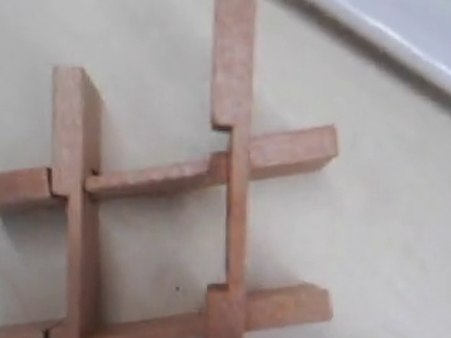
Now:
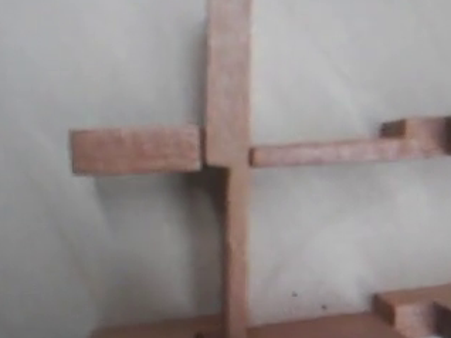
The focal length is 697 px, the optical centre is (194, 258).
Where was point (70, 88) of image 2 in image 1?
out of view
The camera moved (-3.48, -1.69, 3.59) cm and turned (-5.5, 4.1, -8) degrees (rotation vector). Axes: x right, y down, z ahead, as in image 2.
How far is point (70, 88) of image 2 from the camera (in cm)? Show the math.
Same point in image 1: out of view, so can't triangulate
Depth ≈ 11.9 cm
